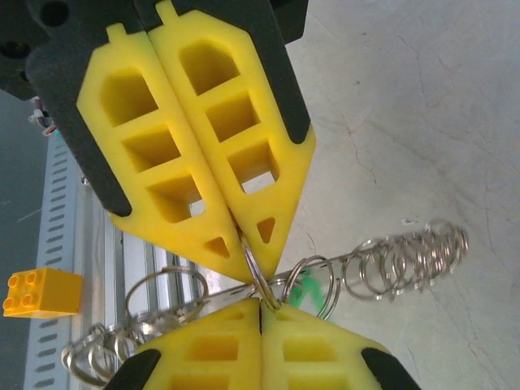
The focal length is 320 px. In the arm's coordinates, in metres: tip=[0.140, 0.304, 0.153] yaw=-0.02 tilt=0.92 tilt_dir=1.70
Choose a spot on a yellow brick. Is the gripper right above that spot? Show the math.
Yellow brick: at (42, 292)
Where the gripper would land: (301, 334)
Gap right in the picture ≈ -0.184 m
Gap up in the picture ≈ 0.027 m
Picture right, in the arm's axes = (cos(yaw), sin(yaw)) = (cos(-0.02), sin(-0.02)) = (1.000, -0.020)
Picture up, in the arm's axes = (-sin(yaw), cos(yaw)) = (0.020, 1.000)
Move = gap right * picture right + gap up * picture up = -0.184 * (1.000, -0.020) + 0.027 * (0.020, 1.000) = (-0.183, 0.031) m
Goal = tip + move = (0.140, 0.304) + (-0.183, 0.031) = (-0.043, 0.335) m
Distance to move = sqrt((-0.183)^2 + 0.031^2) = 0.186 m
Lined up (within 0.02 m)? 0.186 >= 0.02, so no
